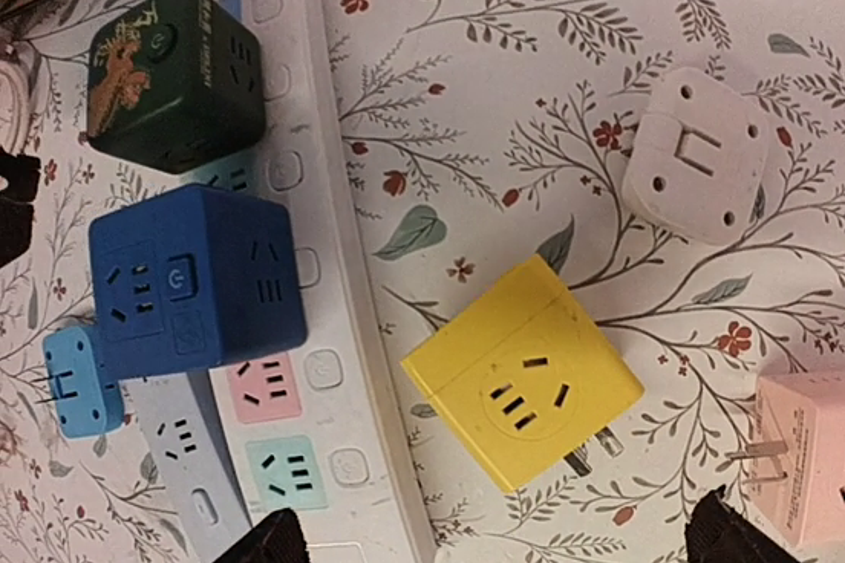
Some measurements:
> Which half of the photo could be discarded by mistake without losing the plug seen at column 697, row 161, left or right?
left
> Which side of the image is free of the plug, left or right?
left
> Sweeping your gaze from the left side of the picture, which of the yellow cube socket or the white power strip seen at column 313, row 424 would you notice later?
the yellow cube socket
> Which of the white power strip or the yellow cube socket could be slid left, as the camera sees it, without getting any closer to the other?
the white power strip
